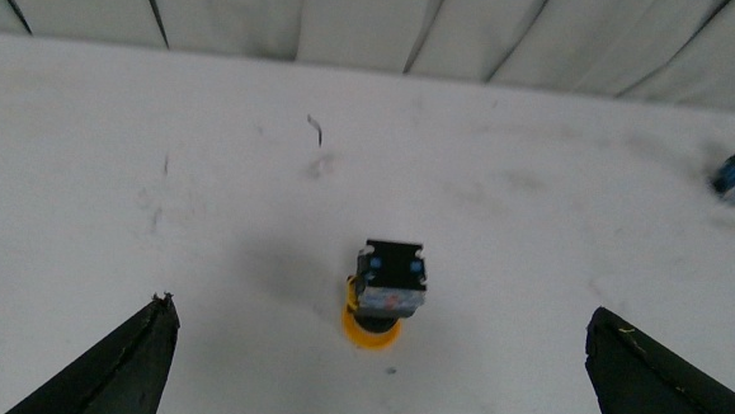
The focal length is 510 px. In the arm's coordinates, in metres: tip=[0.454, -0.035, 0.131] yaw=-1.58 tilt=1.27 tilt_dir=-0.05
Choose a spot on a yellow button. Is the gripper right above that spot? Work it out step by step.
Yellow button: at (389, 288)
Where the gripper would land: below the picture
Gap right in the picture ~ 0.041 m
Gap up in the picture ~ 0.089 m
Picture right, in the arm's axes = (cos(yaw), sin(yaw)) = (cos(-1.58), sin(-1.58)) = (-0.009, -1.000)
Picture up, in the arm's axes = (-sin(yaw), cos(yaw)) = (1.000, -0.009)
Move = gap right * picture right + gap up * picture up = 0.041 * (-0.009, -1.000) + 0.089 * (1.000, -0.009) = (0.089, -0.042) m
Target = tip + move = (0.454, -0.035) + (0.089, -0.042) = (0.543, -0.077) m
Length of the move = sqrt(0.089**2 + (-0.042)**2) = 0.098 m
Lined up (within 0.02 m)? 0.098 >= 0.02, so no
